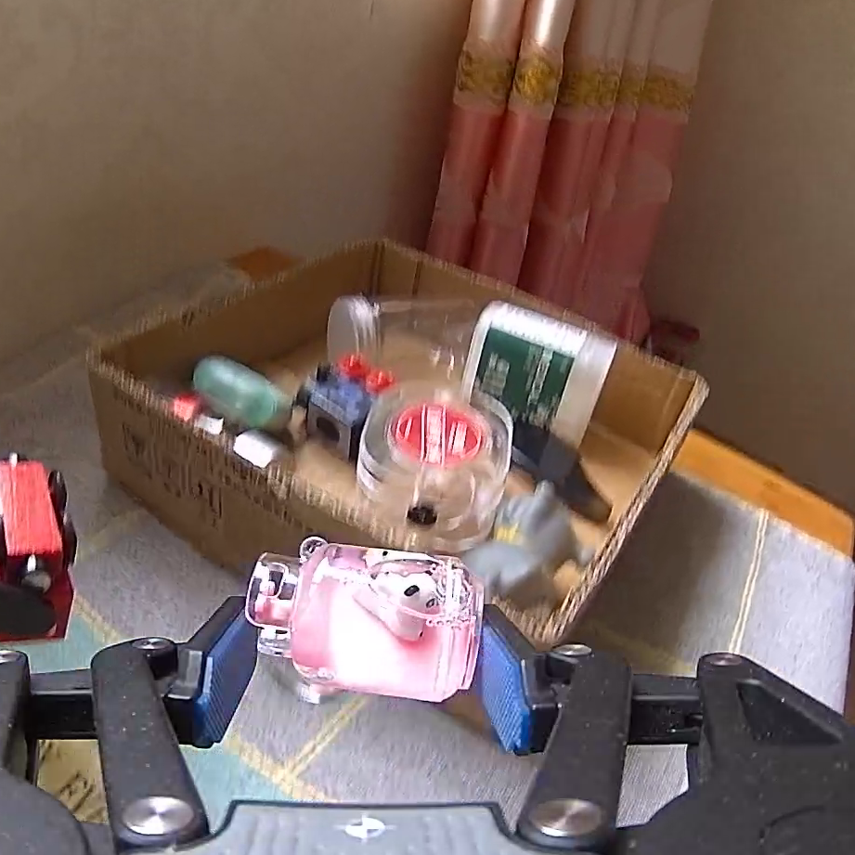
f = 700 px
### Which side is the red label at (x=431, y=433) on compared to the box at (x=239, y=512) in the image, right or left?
Right.

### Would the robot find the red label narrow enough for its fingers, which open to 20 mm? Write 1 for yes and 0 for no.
0

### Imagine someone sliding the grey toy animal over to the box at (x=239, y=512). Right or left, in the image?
Left.

